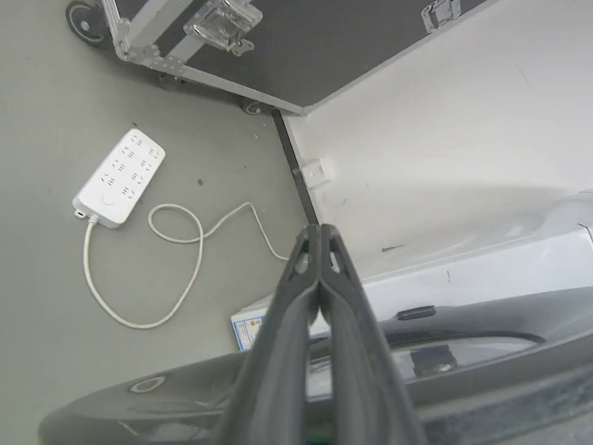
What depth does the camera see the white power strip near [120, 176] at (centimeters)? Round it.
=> 68 centimeters
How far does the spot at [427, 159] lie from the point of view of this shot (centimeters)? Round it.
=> 105 centimeters
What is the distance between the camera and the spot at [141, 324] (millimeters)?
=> 638 millimeters
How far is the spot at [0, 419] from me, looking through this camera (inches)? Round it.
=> 17 inches
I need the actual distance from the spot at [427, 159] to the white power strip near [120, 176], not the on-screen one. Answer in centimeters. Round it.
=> 94 centimeters
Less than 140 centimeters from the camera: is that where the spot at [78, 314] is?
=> Yes
